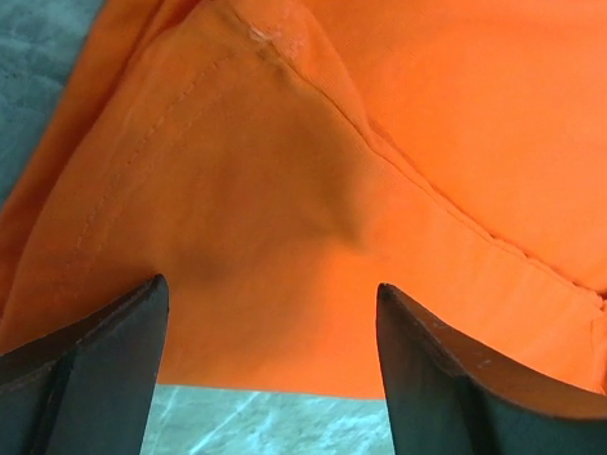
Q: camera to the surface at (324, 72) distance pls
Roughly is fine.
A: 139mm
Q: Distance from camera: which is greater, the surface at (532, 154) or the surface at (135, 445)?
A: The surface at (532, 154)
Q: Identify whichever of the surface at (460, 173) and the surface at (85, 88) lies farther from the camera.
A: The surface at (460, 173)
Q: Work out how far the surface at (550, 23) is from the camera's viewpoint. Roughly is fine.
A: 179mm
